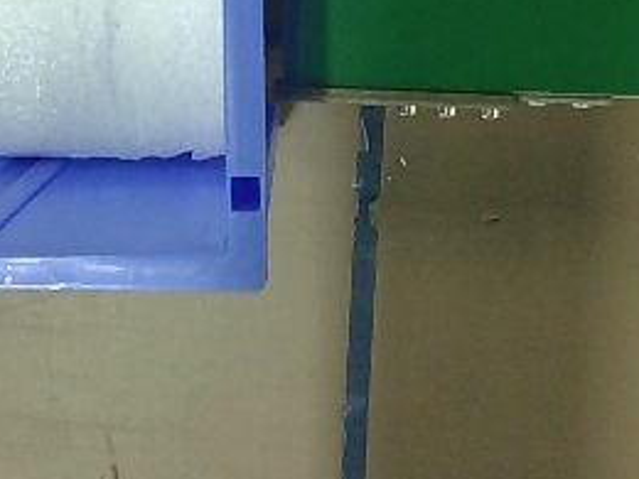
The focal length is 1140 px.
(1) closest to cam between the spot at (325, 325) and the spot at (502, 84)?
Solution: spot at (502, 84)
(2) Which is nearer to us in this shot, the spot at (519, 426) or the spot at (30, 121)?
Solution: spot at (30, 121)
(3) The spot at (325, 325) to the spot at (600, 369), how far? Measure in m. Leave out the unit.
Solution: 0.116
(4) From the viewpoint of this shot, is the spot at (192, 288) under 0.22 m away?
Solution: No.
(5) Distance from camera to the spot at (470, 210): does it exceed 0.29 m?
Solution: Yes.
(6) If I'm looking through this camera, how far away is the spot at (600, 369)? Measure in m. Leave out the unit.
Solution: 0.493
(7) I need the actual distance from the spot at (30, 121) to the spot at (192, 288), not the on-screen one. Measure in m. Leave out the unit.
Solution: 0.132
